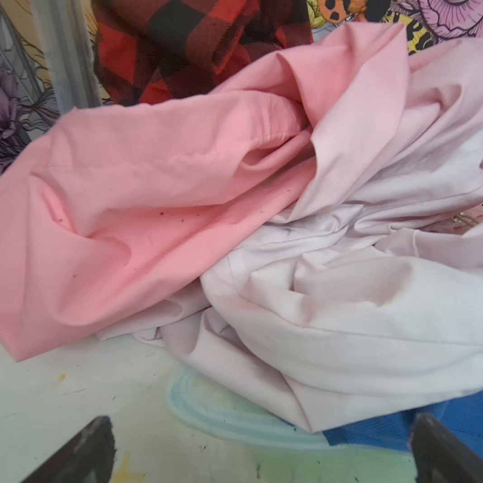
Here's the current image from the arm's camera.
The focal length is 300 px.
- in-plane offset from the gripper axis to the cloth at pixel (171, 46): 6.7 cm left, 12.0 cm up
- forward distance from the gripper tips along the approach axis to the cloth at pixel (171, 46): 20.8 cm
